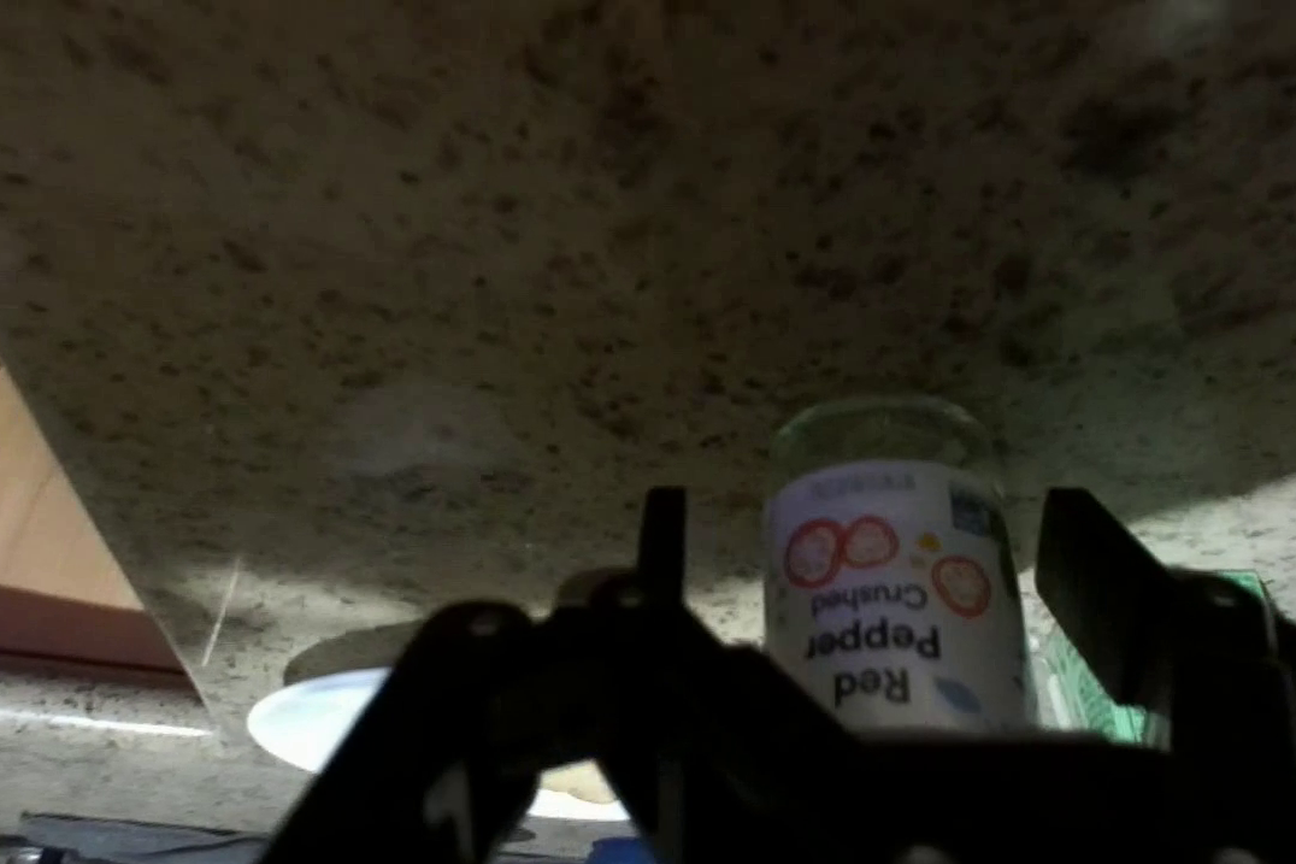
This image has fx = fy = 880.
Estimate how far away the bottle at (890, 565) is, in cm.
15.3
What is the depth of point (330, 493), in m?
0.21
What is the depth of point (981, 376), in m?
0.17
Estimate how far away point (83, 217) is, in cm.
13.9
